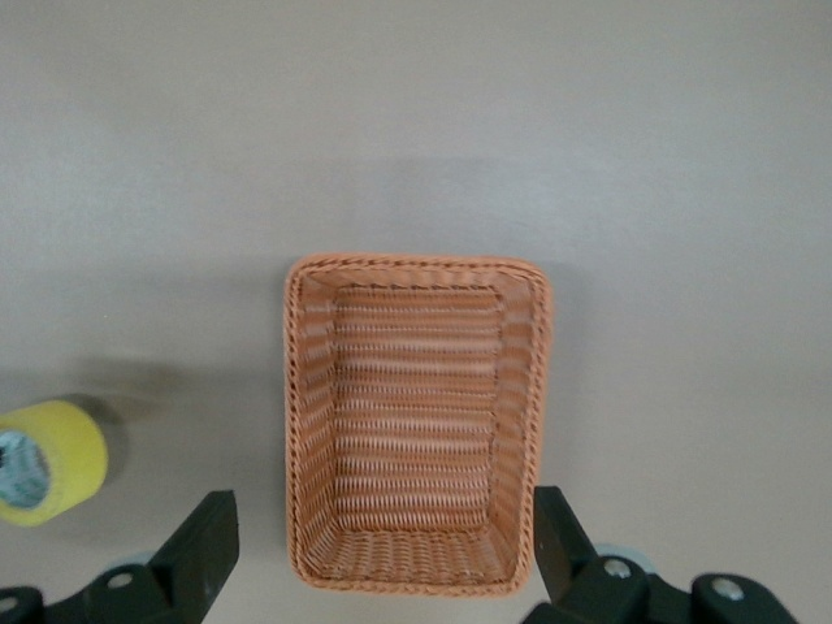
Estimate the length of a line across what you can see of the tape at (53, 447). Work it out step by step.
Real span ≈ 11.6 cm
Edges: (53, 401), (53, 516)
Apparent span = 516 − 401 = 115 px
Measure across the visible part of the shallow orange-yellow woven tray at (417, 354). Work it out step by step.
Real span ≈ 24.1 cm
Edges: (288, 420), (540, 428)
Apparent span = √((540 − 288)² + (428 − 420)²) = 252 px
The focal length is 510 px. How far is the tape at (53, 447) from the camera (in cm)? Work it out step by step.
Depth = focal length × real span / apparent span = 510 × 11.6 / 115 = 51.4 cm
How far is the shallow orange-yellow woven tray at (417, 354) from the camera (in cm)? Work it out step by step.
Depth = focal length × real span / apparent span = 510 × 24.1 / 252 = 48.8 cm
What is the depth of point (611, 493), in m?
0.55
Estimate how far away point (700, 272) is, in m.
0.51
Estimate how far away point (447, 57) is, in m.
0.49
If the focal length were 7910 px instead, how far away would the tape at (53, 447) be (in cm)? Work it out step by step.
Depth = focal length × real span / apparent span = 7910 × 11.6 / 115 = 797.9 cm
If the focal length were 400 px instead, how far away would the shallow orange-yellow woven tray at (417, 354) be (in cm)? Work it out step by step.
Depth = focal length × real span / apparent span = 400 × 24.1 / 252 = 38.3 cm
